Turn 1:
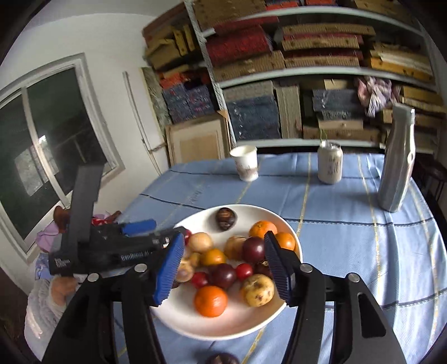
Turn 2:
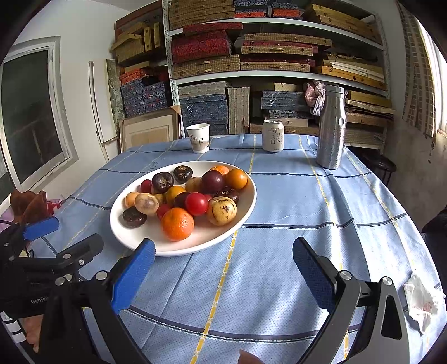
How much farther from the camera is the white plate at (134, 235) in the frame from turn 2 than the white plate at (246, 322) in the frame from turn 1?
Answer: 6.9 cm
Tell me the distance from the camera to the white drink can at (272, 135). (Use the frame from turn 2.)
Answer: 45.0 cm
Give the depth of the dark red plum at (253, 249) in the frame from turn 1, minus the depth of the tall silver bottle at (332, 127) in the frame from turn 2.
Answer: -11.0 cm
